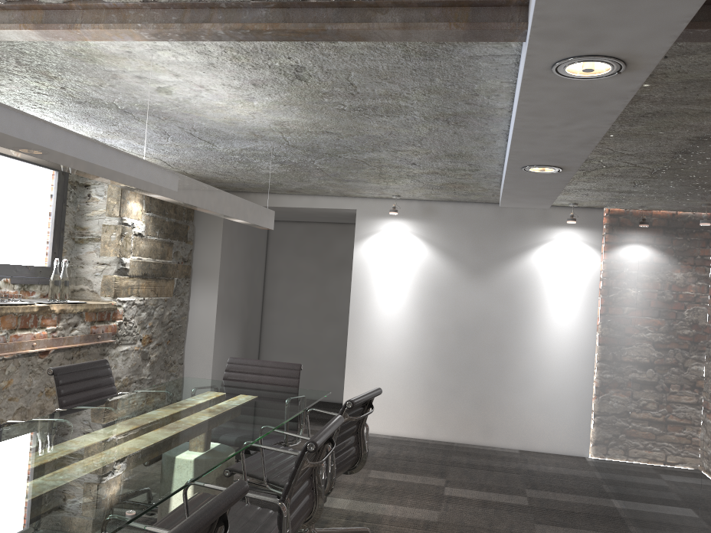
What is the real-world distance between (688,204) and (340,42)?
2.07 metres

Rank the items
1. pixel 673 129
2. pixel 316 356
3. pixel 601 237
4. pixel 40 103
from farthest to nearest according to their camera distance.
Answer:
pixel 316 356
pixel 601 237
pixel 40 103
pixel 673 129

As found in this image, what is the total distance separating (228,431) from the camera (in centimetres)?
274

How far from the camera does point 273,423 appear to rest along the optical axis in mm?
2962

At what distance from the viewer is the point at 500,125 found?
326 cm

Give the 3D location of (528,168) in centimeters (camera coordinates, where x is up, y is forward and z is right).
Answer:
(51, 355, 90)

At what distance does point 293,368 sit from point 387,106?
1.76m

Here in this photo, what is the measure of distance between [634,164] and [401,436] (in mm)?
3263

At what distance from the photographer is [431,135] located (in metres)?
3.59

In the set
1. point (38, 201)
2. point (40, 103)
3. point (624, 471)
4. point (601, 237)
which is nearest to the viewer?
point (40, 103)

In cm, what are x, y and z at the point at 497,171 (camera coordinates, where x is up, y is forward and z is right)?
(63, 447, 94)

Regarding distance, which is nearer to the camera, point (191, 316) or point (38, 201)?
point (38, 201)

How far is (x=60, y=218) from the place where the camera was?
509 centimetres

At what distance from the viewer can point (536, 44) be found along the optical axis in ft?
5.97

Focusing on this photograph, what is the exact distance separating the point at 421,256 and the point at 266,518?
3.85 m

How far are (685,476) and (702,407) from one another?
1.31 feet

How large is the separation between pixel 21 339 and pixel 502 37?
11.5 feet

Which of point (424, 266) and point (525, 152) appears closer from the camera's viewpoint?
point (525, 152)

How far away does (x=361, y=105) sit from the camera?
3086 millimetres

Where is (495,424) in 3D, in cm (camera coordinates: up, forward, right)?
(-139, 597, 123)

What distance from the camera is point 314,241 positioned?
25.4ft

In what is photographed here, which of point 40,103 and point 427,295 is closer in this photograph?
point 40,103

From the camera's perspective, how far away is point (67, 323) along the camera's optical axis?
462 centimetres
